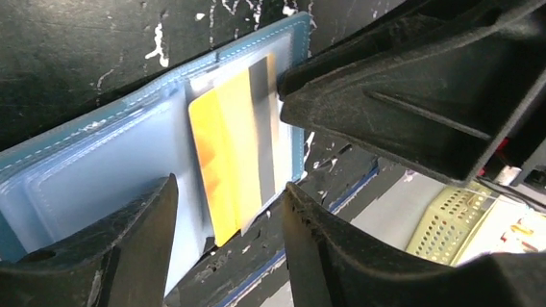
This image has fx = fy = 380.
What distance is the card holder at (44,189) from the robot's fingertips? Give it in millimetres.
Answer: Approximately 66 millimeters
